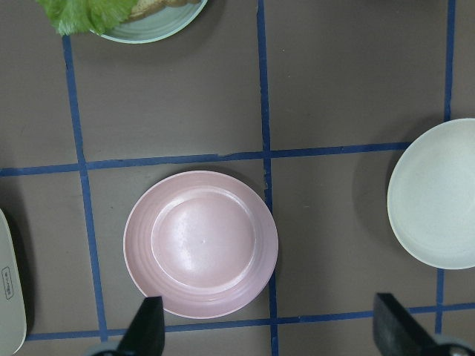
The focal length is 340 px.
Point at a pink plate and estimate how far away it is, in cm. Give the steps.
Position in the image: (202, 245)
Opposite edges: (132, 210), (269, 278)
Span in the image = √((269 − 132)² + (278 − 210)²) = 153 px
True span ≈ 20.3 cm
Distance from the camera = focal length × true span / span in the image = 340 × 20.3 / 153 = 45.1 cm
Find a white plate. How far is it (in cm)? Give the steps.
Position in the image: (431, 192)
Opposite edges: (431, 129), (431, 265)
Span in the image = 265 − 129 = 136 px
True span ≈ 18.6 cm
Distance from the camera = focal length × true span / span in the image = 340 × 18.6 / 136 = 46.5 cm
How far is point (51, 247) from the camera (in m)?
0.47
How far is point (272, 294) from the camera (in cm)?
49.2
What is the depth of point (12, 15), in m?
0.42
